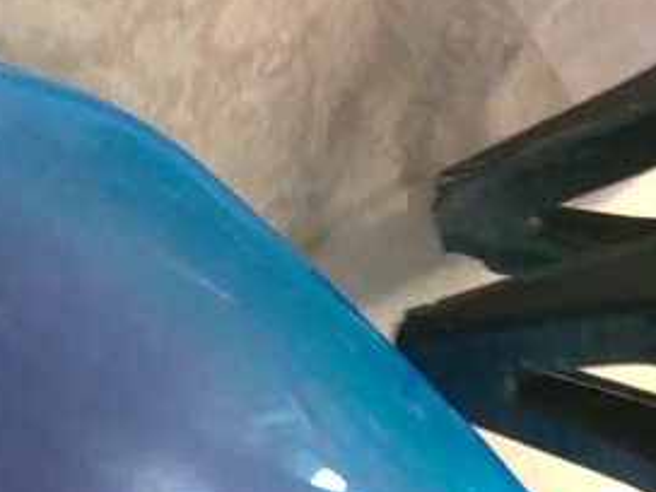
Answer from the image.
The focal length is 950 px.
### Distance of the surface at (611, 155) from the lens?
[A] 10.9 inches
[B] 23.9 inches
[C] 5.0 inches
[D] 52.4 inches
C

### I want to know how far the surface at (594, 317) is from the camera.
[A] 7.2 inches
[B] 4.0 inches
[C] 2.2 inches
B

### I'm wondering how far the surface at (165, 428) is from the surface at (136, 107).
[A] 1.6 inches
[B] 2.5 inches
A

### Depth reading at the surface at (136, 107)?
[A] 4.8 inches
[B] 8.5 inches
A

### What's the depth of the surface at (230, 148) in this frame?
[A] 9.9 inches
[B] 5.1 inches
B

